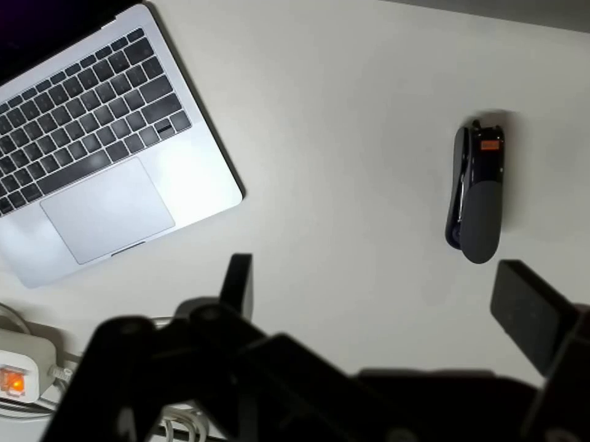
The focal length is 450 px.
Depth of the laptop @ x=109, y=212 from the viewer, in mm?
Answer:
510 millimeters
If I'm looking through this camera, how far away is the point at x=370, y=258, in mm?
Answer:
508 millimeters
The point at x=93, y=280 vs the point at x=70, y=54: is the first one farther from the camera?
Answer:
Yes
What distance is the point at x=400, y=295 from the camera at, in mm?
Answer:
522 millimeters
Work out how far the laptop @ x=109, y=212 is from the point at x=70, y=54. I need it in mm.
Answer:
169 millimeters
